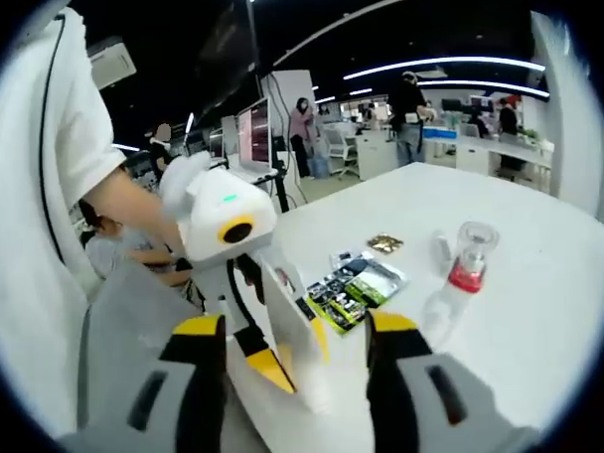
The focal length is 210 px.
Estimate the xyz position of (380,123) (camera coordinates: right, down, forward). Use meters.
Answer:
(1.837, -2.351, 4.132)

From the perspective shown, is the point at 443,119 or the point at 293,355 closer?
the point at 293,355

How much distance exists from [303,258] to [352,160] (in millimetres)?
3214

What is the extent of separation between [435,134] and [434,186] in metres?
2.147

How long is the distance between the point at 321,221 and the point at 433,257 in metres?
0.317

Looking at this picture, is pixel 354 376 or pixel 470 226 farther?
pixel 354 376

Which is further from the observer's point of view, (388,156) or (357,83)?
(357,83)

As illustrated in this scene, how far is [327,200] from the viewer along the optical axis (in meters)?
0.704

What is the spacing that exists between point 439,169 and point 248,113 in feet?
3.018

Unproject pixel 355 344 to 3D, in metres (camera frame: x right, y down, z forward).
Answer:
(0.070, 0.153, 0.233)

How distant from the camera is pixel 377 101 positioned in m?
4.054

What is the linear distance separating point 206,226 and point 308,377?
0.373ft

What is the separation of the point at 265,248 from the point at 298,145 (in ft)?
11.456

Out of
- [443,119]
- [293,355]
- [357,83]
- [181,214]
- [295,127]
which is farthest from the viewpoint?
[357,83]

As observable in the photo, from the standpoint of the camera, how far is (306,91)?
4.023 m

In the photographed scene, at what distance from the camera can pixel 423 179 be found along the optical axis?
74.8 centimetres

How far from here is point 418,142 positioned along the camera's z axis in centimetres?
194.6

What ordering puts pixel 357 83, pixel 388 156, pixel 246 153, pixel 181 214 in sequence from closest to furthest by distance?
pixel 181 214, pixel 246 153, pixel 388 156, pixel 357 83

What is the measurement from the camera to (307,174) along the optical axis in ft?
12.005

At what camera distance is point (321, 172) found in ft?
11.552

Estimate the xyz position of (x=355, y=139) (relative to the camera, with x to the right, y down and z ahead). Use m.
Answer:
(0.857, -1.383, 3.049)

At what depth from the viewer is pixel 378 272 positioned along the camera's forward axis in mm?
342

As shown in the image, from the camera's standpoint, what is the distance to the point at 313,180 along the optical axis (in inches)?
139.90
